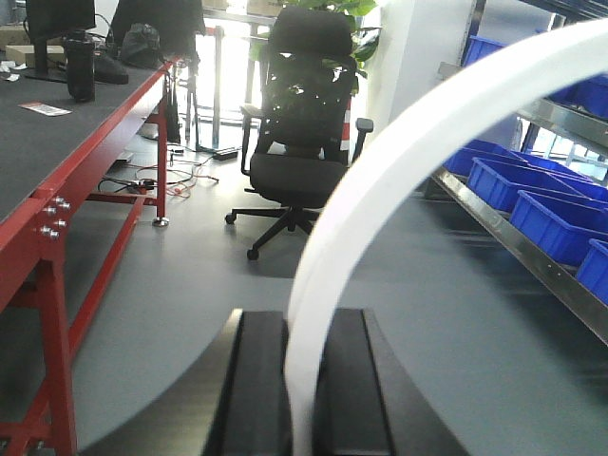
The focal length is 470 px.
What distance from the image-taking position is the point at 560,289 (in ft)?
5.628

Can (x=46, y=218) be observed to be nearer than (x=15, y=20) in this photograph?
Yes

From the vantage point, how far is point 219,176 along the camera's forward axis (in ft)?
9.887

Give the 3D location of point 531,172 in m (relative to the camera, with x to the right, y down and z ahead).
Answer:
(1.244, -0.176, 2.455)

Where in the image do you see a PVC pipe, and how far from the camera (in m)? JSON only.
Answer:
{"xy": [371, 152], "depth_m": 0.087}

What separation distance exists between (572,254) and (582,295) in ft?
0.843

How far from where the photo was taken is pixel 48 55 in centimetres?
177.6

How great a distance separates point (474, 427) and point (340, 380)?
5.471ft

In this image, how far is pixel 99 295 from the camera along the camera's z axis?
1.617 meters

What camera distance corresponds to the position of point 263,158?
226.4 centimetres

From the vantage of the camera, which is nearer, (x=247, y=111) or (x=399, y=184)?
(x=399, y=184)

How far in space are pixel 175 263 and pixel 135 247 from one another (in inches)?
8.81

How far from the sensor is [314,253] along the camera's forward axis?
0.086 metres

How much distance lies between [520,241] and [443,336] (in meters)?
0.518

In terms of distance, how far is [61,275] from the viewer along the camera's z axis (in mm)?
949

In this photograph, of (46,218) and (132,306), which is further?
(132,306)

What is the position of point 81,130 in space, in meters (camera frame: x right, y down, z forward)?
(-0.544, -0.195, 1.221)

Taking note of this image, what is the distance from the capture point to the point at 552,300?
2225 mm
